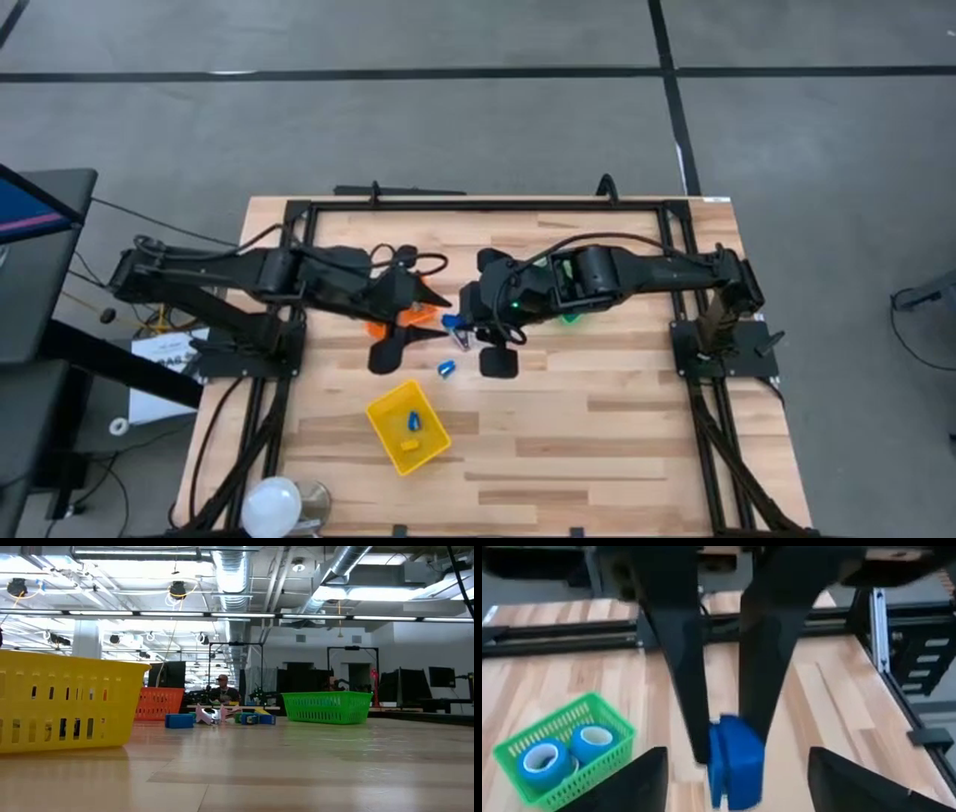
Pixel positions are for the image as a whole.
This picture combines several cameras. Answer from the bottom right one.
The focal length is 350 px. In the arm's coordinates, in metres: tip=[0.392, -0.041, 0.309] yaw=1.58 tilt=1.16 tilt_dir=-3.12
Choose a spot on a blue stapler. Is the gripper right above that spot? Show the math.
Blue stapler: at (734, 762)
Spot straight below the gripper: (740, 761)
Error right in the image: about -0.002 m
Error up in the image: about -0.005 m
Image right, in the arm's axes = (cos(yaw), sin(yaw)) = (cos(1.58), sin(1.58)) = (-0.009, 1.000)
Image up, in the arm's axes = (-sin(yaw), cos(yaw)) = (-1.000, -0.009)
Move = error right * image right + error up * image up = -0.002 * (-0.009, 1.000) + (-0.005) * (-1.000, -0.009) = (0.005, -0.002) m
Target = tip + move = (0.392, -0.041) + (0.005, -0.002) = (0.397, -0.043) m
Length of the move = sqrt(0.005^2 + (-0.002)^2) = 0.005 m
Lined up (within 0.02 m)? 0.005 < 0.02, so yes
